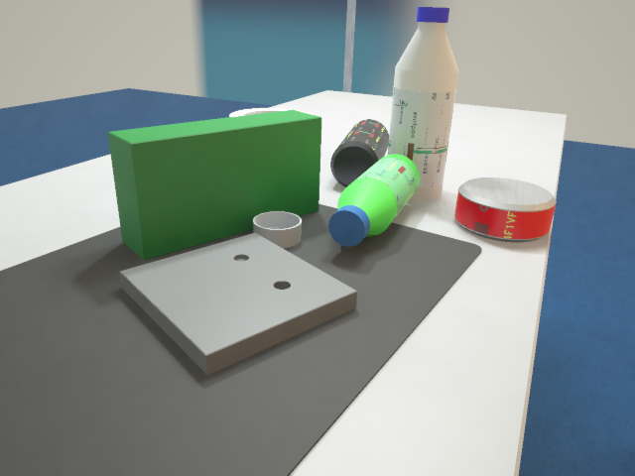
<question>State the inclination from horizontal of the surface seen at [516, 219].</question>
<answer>90 degrees</answer>
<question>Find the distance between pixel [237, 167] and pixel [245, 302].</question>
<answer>143 mm</answer>
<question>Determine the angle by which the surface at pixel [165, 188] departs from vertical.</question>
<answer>0 degrees</answer>
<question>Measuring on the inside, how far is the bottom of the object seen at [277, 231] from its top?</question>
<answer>13 mm</answer>
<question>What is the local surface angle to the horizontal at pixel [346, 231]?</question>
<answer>90 degrees</answer>
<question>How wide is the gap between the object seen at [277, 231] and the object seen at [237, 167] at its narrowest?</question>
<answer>7 mm</answer>
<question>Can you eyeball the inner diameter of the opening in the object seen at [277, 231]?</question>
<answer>38 mm</answer>
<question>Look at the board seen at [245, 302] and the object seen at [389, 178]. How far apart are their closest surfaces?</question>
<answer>40 mm</answer>
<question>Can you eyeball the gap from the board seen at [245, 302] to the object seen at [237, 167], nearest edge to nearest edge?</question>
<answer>29 mm</answer>
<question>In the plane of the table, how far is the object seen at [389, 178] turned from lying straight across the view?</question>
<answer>67 degrees</answer>
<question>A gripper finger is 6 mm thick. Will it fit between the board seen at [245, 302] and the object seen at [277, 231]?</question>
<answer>no</answer>
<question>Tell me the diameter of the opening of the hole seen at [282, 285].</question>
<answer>11 mm</answer>
